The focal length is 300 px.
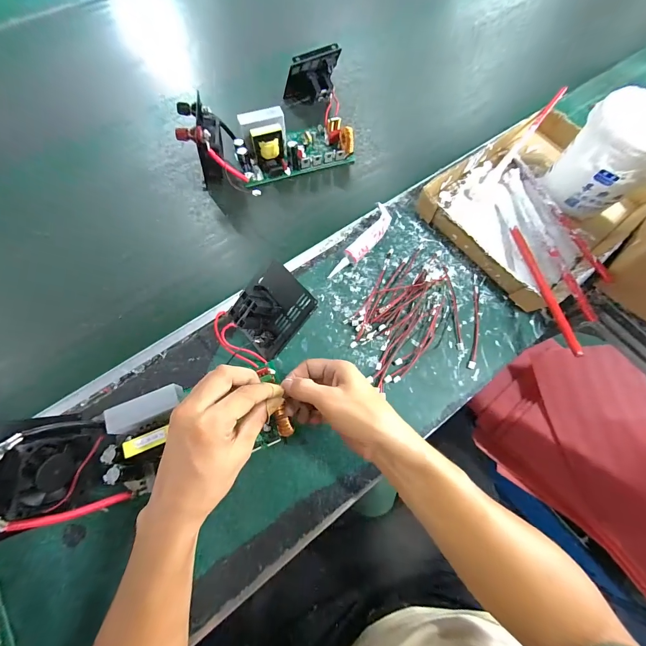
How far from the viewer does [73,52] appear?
0.857m

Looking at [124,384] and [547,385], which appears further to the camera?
[547,385]

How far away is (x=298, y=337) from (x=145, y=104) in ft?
4.277

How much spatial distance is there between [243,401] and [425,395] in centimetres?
22.6

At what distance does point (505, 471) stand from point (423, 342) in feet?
1.915

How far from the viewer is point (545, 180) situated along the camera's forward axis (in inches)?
19.75

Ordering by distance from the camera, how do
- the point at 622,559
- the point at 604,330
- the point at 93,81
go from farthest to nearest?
the point at 93,81 → the point at 622,559 → the point at 604,330

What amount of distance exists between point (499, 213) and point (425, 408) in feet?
1.079

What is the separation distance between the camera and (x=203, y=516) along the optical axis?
24.3cm

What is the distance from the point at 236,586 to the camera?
303mm

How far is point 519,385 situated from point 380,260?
708mm

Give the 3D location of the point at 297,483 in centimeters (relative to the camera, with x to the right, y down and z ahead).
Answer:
(-2.8, 17.7, 33.4)

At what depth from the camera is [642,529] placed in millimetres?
672

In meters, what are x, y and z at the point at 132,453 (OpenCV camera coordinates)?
(-0.181, 0.124, 0.288)

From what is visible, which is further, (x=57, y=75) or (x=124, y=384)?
(x=57, y=75)

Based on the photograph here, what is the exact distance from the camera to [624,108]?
39.0 centimetres

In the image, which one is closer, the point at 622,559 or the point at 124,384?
the point at 124,384

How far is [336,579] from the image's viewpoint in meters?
0.422

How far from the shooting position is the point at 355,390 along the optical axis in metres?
0.279

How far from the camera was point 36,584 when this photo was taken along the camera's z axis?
302mm

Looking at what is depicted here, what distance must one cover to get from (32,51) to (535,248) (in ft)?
4.139

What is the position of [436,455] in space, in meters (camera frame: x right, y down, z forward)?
(0.102, 0.119, 0.272)

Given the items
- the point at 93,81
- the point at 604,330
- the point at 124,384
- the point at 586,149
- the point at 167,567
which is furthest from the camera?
the point at 93,81
